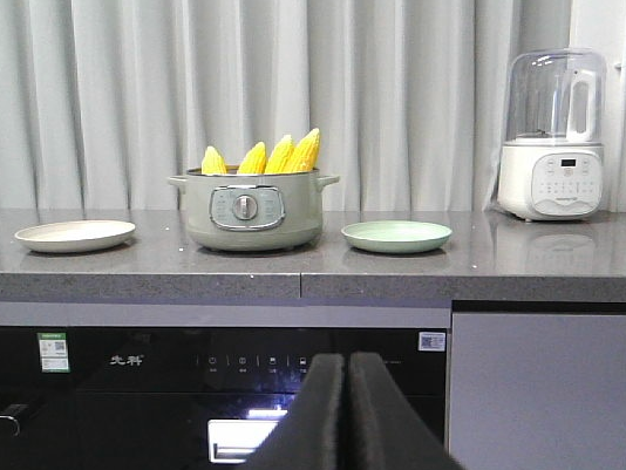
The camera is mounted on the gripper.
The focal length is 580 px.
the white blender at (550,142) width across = 22.6 cm.
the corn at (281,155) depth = 111.6 cm.
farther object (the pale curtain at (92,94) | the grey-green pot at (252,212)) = The pale curtain.
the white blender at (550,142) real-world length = 37.1 cm.
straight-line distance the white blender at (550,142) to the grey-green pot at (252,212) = 70.2 cm.
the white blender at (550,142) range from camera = 127.2 cm.
